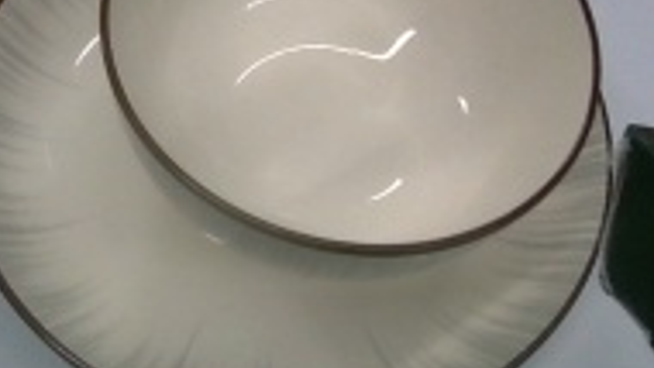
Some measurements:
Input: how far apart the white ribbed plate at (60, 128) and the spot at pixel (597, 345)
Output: ~0.165 m.
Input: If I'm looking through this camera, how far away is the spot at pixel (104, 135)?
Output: ~0.218 m.
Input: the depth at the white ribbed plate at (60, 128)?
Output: ~0.214 m.
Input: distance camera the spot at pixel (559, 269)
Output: ~0.202 m.
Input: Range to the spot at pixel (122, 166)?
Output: ~0.215 m.
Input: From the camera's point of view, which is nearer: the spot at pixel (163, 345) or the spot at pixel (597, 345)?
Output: The spot at pixel (163, 345).
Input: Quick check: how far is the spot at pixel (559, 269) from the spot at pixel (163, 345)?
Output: ~0.102 m.
